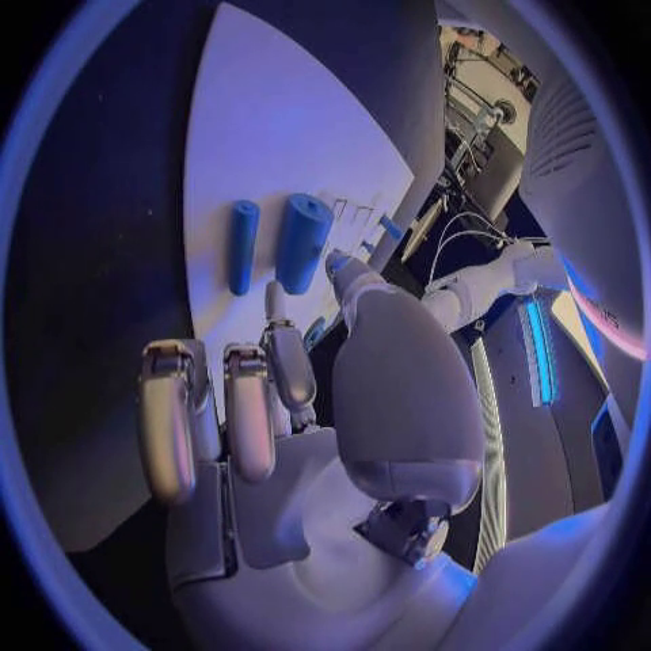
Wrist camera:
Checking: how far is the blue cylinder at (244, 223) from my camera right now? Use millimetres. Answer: roughly 85 mm
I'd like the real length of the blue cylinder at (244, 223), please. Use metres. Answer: roughly 0.049 m
